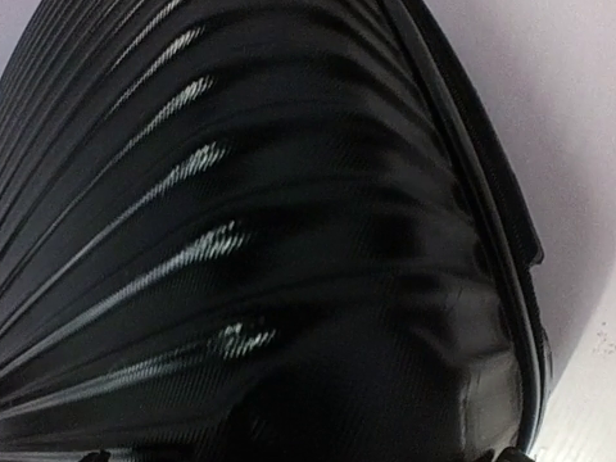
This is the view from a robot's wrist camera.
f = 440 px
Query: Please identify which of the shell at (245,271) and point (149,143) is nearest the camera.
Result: the shell at (245,271)
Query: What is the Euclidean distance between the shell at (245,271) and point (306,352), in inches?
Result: approximately 0.8 in
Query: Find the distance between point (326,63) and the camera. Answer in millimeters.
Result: approximately 109 mm
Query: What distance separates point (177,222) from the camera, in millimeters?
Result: approximately 101 mm
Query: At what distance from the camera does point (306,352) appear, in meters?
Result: approximately 0.084 m
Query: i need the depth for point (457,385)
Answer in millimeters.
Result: approximately 91 mm
